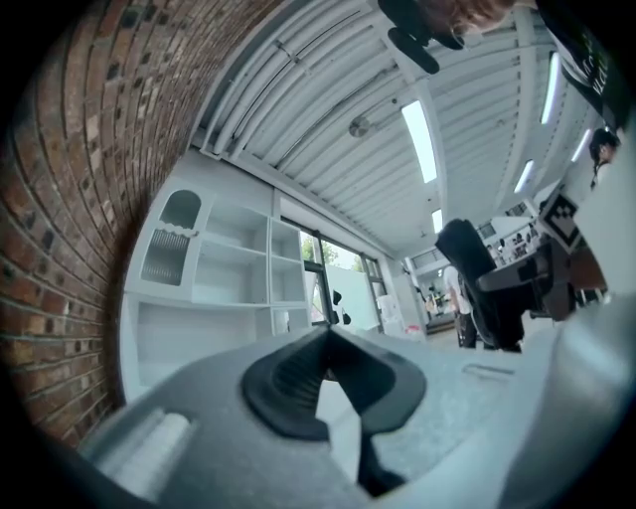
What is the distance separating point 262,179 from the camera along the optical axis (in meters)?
1.617

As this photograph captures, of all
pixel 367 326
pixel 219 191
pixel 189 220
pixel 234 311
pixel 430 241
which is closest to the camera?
pixel 189 220

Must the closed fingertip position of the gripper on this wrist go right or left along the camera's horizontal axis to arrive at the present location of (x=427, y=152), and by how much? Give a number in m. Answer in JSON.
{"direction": "right", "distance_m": 1.146}

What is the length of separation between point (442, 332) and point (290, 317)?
13.243ft

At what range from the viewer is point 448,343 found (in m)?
2.174

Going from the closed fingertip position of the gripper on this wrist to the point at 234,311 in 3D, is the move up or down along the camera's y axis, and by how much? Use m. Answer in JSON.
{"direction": "down", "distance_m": 0.342}

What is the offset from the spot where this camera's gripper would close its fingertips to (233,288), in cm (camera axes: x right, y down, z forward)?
(-59.0, 18.3, 76.2)

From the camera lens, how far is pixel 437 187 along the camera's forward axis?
7.188 ft

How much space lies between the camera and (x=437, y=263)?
4.659m

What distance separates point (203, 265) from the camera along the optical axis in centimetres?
77.5

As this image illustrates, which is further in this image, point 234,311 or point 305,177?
point 305,177

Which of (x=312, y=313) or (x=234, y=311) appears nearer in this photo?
(x=234, y=311)

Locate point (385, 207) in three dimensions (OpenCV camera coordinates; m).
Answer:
(1.156, -0.842, 2.613)

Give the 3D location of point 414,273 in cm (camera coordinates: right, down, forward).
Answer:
(344.2, 80.7, 508.1)

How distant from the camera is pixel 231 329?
2.666ft

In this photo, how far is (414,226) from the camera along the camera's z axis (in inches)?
132.75

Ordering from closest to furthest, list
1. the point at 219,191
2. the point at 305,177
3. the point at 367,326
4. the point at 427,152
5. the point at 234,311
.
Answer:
the point at 234,311 < the point at 219,191 < the point at 427,152 < the point at 305,177 < the point at 367,326

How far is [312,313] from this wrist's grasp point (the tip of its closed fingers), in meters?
1.884

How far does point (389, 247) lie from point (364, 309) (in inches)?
93.29

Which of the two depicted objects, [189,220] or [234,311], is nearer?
[189,220]

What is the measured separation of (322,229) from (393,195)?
1.346m

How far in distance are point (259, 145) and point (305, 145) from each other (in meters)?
0.500

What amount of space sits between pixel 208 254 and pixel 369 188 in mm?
2213

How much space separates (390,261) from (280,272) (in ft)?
12.646

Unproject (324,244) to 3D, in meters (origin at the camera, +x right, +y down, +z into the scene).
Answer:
(0.027, -0.146, 2.602)

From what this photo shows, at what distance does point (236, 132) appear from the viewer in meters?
1.133

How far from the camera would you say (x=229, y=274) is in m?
0.885
